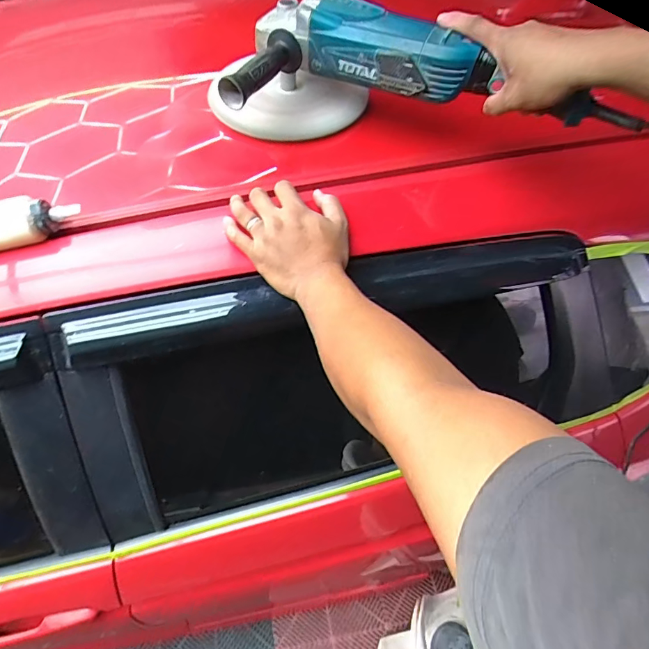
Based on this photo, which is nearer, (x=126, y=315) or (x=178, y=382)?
(x=126, y=315)

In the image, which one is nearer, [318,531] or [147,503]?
[147,503]

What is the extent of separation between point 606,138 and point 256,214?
0.56 meters

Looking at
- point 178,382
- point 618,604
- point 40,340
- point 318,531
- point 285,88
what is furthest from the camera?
point 318,531

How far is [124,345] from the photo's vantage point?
513 millimetres

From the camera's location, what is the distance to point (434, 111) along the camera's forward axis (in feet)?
1.88

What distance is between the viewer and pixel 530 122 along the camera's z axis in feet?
1.99

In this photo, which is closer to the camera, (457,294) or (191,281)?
(191,281)

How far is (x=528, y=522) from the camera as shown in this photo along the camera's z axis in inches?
7.45

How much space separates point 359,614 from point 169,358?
1.43 m

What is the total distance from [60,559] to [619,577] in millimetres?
836

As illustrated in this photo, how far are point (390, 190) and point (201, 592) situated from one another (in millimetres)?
826

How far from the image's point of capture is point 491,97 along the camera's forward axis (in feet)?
1.68

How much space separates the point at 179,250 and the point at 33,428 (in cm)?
31.0

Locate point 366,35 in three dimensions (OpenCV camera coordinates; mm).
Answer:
(51, -356, 531)

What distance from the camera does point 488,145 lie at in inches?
24.63

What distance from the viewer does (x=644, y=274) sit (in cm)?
160.8

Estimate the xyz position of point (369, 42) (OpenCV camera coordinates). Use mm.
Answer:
(54, -348, 531)

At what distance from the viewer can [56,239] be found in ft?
1.70

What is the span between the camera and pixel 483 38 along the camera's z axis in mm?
495

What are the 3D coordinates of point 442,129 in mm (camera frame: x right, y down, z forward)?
(165, -275, 611)

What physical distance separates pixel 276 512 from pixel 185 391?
297 mm

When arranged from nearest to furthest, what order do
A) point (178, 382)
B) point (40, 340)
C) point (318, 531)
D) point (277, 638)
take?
1. point (40, 340)
2. point (178, 382)
3. point (318, 531)
4. point (277, 638)
